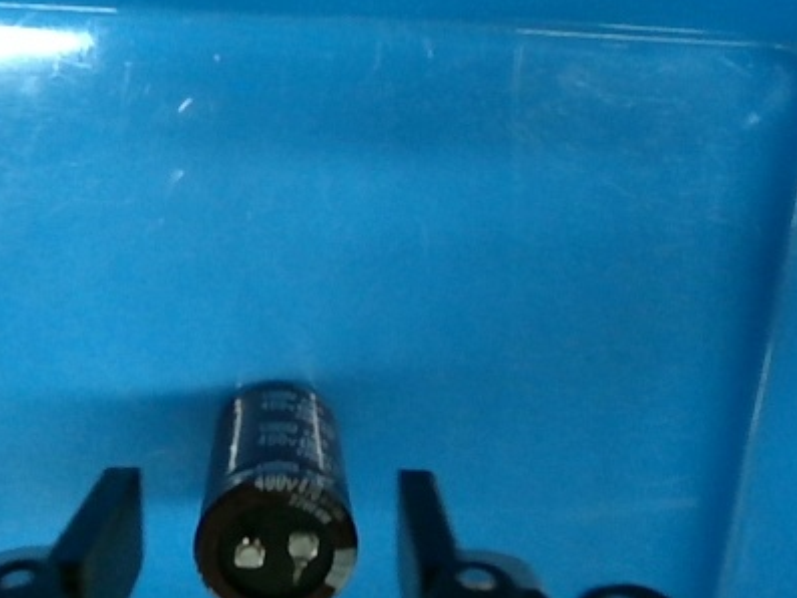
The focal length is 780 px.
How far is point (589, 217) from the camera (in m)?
0.179
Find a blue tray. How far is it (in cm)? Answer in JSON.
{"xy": [57, 145], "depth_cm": 16.8}
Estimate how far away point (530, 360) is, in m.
0.187
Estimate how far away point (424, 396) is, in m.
0.187
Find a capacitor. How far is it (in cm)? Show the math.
Pixel: (276, 544)
Edges: (203, 500), (348, 500)
Size in the image = 348 - 203 = 145 px
True size: about 2.7 cm
Distance = focal length * true size / size in the image = 780 * 2.7 / 145 = 14.5 cm
